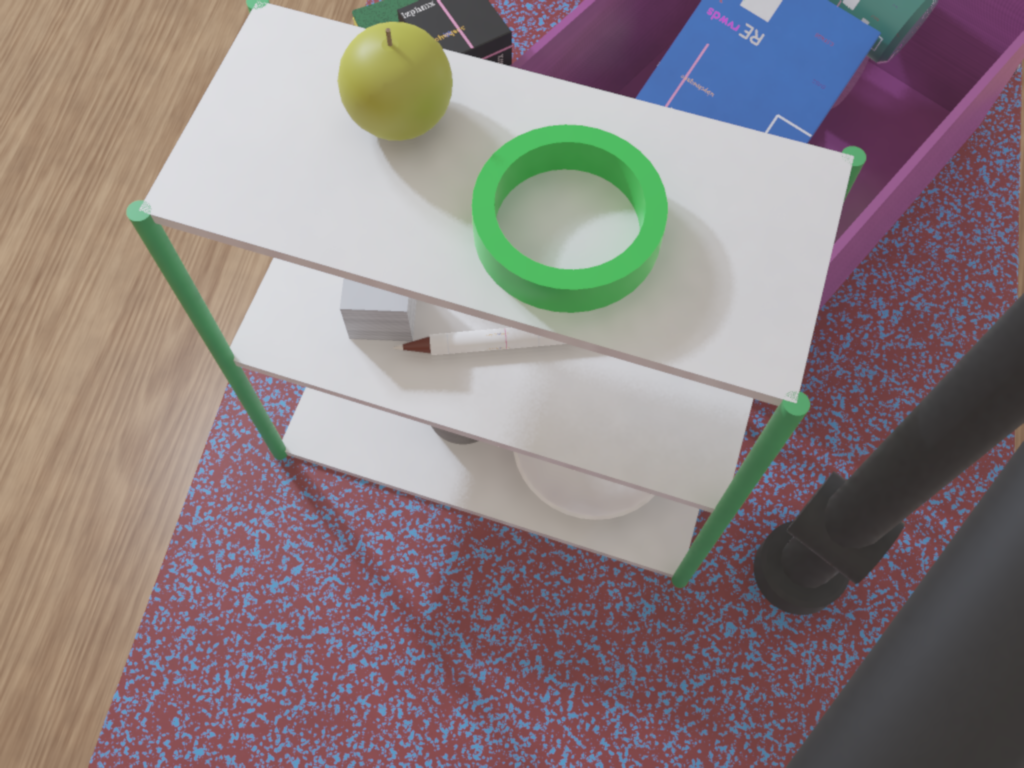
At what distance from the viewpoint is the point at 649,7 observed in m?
0.958

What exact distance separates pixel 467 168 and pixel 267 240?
4.44 inches

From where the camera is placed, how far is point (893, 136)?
101.1 cm

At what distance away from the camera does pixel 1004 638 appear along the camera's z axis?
22.2 cm

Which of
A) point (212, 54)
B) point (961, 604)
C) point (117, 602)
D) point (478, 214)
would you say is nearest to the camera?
point (961, 604)

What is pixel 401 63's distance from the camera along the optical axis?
0.511 m

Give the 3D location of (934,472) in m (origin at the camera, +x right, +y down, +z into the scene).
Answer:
(0.225, 0.047, 0.546)

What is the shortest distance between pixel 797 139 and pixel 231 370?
0.497 meters

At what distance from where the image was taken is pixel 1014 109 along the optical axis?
1.028 meters

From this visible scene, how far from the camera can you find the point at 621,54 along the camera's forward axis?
97.7 centimetres

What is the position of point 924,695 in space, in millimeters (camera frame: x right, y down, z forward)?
(92, 69, 227)

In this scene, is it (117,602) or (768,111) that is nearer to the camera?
(768,111)

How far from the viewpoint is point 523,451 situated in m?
0.680

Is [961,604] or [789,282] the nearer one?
[961,604]

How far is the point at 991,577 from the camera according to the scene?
8.92 inches

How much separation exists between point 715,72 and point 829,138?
204 millimetres

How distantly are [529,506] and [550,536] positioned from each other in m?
0.030
